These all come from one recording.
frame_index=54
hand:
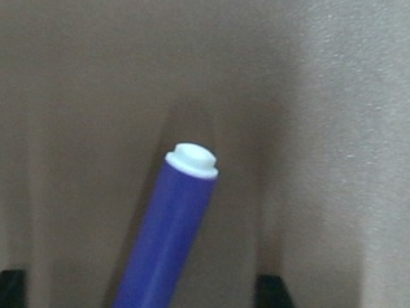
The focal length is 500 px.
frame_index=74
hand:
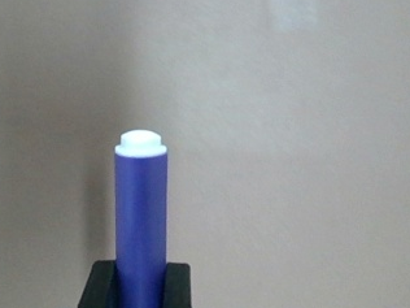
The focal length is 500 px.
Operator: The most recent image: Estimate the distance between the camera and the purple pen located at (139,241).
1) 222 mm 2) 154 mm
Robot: 2) 154 mm
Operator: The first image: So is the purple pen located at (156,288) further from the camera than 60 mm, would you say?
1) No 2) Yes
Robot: 2) Yes
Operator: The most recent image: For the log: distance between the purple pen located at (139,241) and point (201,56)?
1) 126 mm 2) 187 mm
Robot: 2) 187 mm
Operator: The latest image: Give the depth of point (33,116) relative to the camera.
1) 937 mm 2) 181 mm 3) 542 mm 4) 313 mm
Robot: 4) 313 mm
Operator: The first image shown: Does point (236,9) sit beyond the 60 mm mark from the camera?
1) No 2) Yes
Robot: 2) Yes
